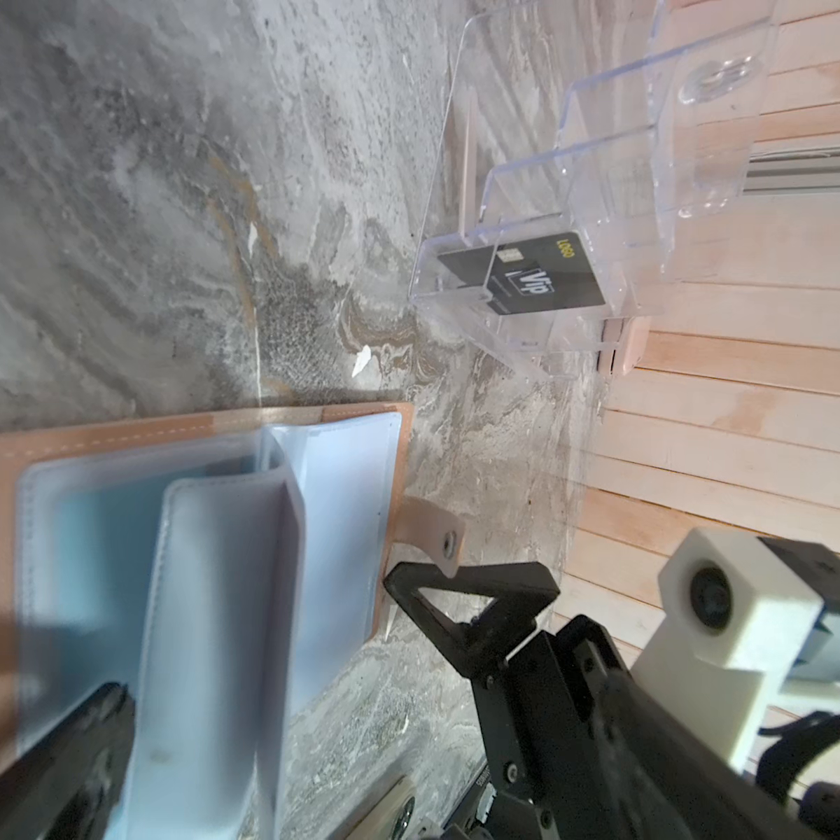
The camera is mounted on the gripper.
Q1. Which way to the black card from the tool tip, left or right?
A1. right

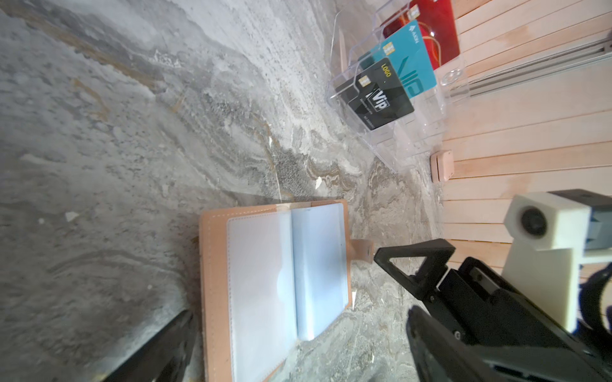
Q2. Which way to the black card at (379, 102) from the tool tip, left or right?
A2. right

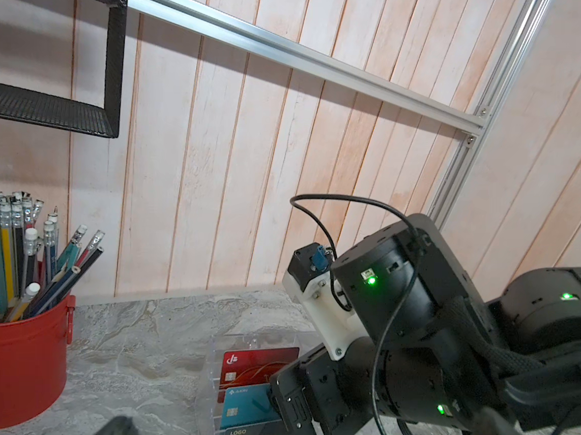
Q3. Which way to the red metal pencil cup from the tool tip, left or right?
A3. left

